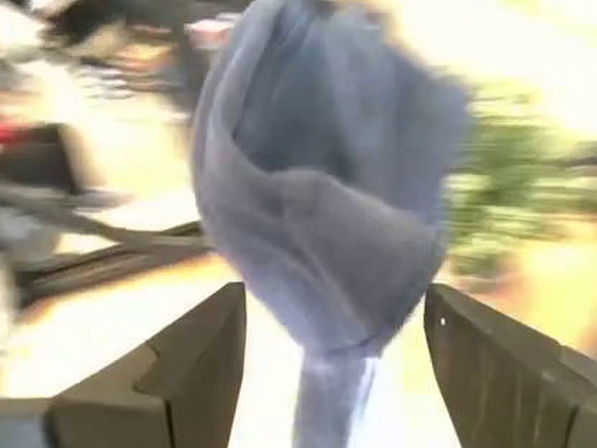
Looking at this photo, what's the depth of the spot at (57, 269) in cm? Format: JSON
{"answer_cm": 71}
Looking at this photo, what's the depth of the spot at (140, 298) in cm? Format: JSON
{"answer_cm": 62}
Looking at this photo, what's the depth of the spot at (580, 168) in cm? Format: JSON
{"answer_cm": 33}
Looking at this photo, what's the depth of the spot at (126, 333) in cm? Format: JSON
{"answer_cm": 57}
